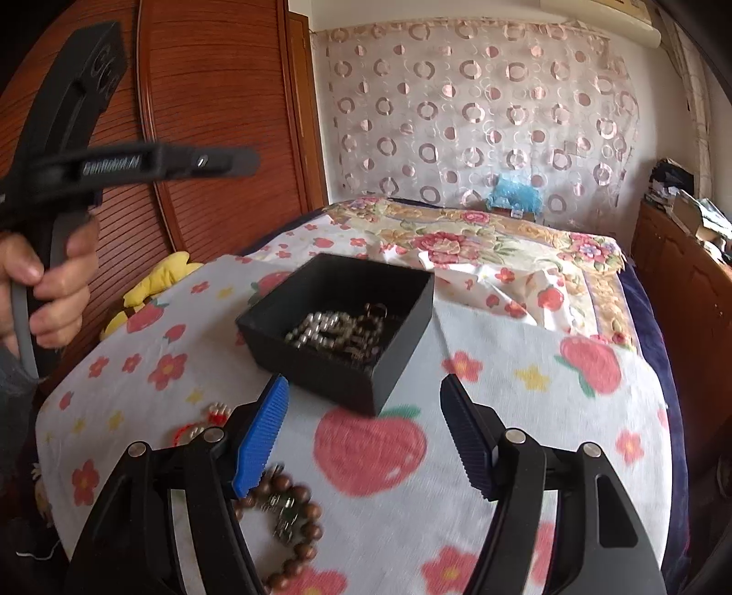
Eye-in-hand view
(1) Less than 7 ft from the camera: is that where pixel 512,136 is? Answer yes or no.
Solution: yes
(2) From this vantage point, how far off is pixel 541,112?
Solution: 4.0 ft
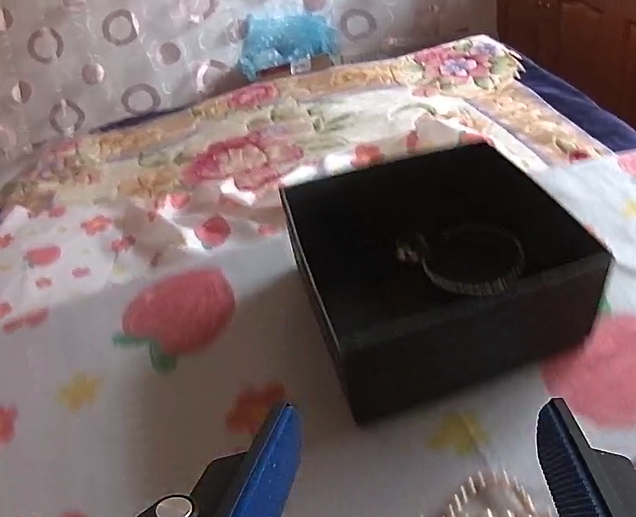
(3) Less than 0.4 ft from the camera: is that where pixel 21,392 is? Answer yes or no.
Solution: no
(4) From this vantage point, how far off is pixel 306,382?
Solution: 0.8 ft
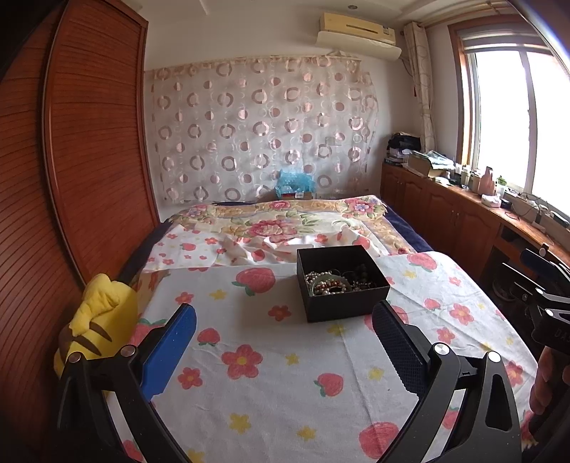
(5) Less than 8 ft from the camera: is that where pixel 194,146 is? Answer yes or no.
Solution: yes
(6) From this vantage point, how far off is pixel 178,323?
Solution: 0.3 ft
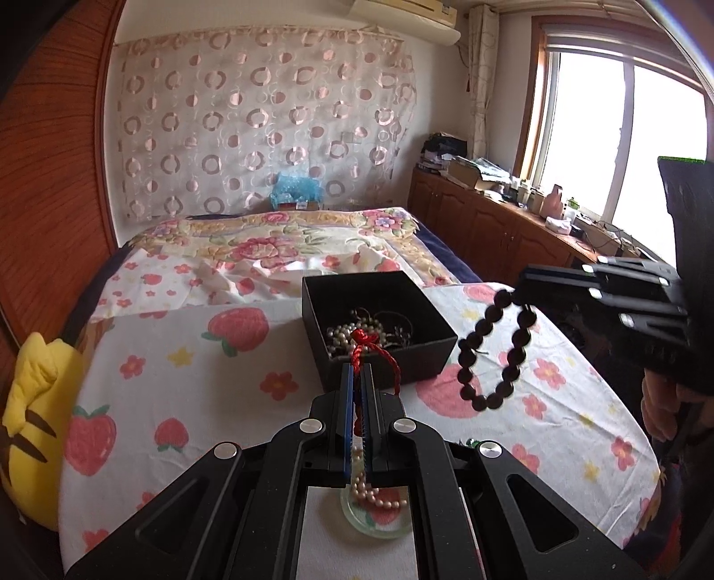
(7) Less than 2.7 ft from the camera: is that where pixel 242,97 is? Answer yes or no.
Solution: no
(8) From this vantage point, how far off is pixel 420,185?
Solution: 6.9 ft
